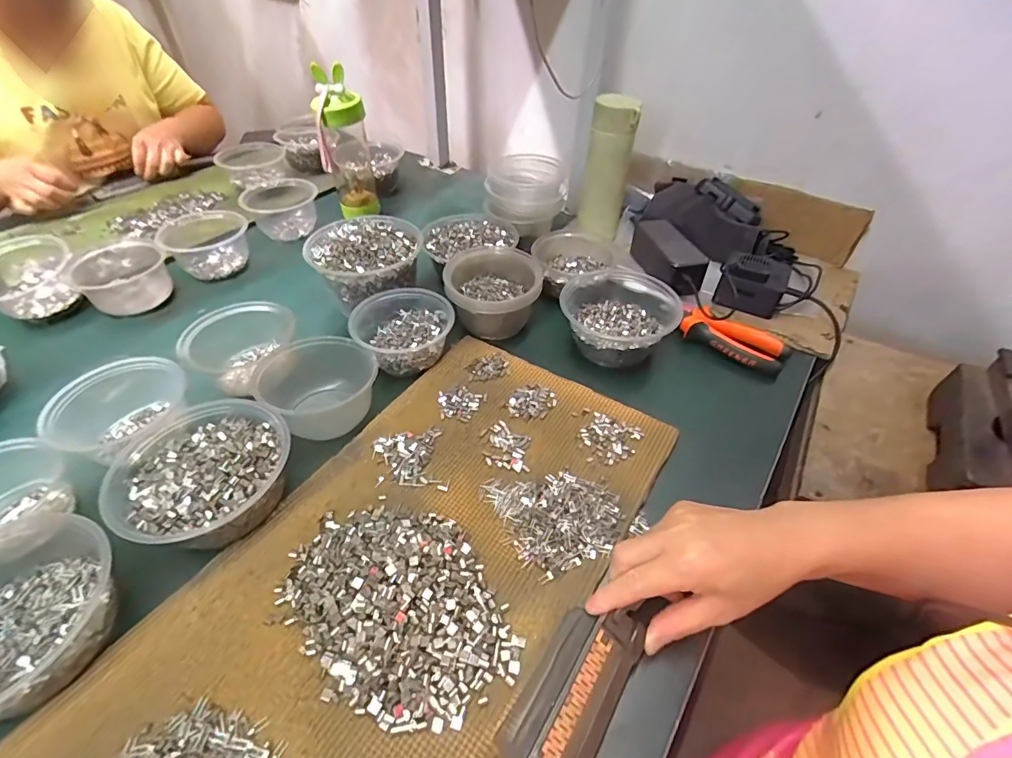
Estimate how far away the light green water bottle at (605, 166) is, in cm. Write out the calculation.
Edges: (621, 94), (592, 236)
Actual span ≈ 22.1 cm
Span in pixels = √((621 - 592)² + (236 - 94)²) = 145 px
Focal length ≈ 460 px
Distance from the camera = focal length × actual span / span in pixels = 460 × 22.1 / 145 = 70.1 cm
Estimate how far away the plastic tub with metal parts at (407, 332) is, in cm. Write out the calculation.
Edges: (347, 326), (453, 326)
Actual span ≈ 12.5 cm
Span in pixels = 453 - 347 = 106 px
Distance from the camera = focal length × actual span / span in pixels = 460 × 12.5 / 106 = 54.2 cm
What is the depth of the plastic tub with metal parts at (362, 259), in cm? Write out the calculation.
Edges: (319, 275), (420, 230)
Actual span ≈ 14.3 cm
Span in pixels = √((420 - 319)² + (275 - 230)²) = 111 px
Distance from the camera = focal length × actual span / span in pixels = 460 × 14.3 / 111 = 59.3 cm
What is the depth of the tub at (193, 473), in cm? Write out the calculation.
Edges: (102, 482), (284, 482)
Actual span ≈ 15.8 cm
Span in pixels = 284 - 102 = 182 px
Distance from the camera = focal length × actual span / span in pixels = 460 × 15.8 / 182 = 39.9 cm
